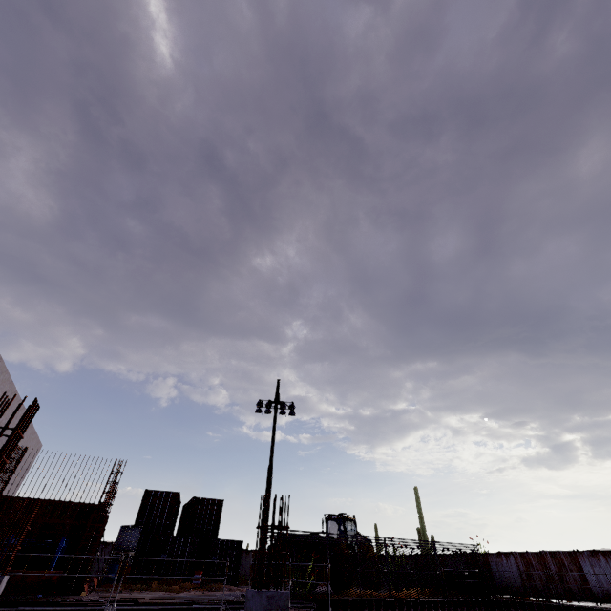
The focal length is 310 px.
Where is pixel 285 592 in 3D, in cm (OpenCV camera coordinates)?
(-35, 508, 541)

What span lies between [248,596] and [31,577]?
12576 millimetres

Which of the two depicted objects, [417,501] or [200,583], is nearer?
[200,583]

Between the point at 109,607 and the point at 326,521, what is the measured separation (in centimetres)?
1653

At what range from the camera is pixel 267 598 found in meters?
5.25

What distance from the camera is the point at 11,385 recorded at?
24375 mm

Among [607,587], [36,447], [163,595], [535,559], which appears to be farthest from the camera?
[36,447]

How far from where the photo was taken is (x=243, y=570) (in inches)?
1091

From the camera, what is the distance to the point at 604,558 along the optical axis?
16859 millimetres

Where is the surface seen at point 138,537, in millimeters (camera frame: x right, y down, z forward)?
(-10139, 14149, 18594)

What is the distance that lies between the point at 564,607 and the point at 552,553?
138 inches

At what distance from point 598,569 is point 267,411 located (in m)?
20.6

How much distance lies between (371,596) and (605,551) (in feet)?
43.4

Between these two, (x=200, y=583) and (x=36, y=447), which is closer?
(x=200, y=583)

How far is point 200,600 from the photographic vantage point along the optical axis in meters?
12.2

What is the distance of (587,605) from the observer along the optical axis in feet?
53.7

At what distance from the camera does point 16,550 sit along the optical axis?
7676 mm

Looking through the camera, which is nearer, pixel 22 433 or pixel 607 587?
pixel 22 433

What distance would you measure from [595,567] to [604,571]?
1.36ft

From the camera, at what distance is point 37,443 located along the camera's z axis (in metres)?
35.7

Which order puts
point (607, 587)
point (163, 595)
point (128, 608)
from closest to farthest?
point (128, 608) → point (163, 595) → point (607, 587)

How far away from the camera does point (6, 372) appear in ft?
74.8

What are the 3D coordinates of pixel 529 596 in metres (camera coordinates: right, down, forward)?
(14.06, 18.26, 19.19)
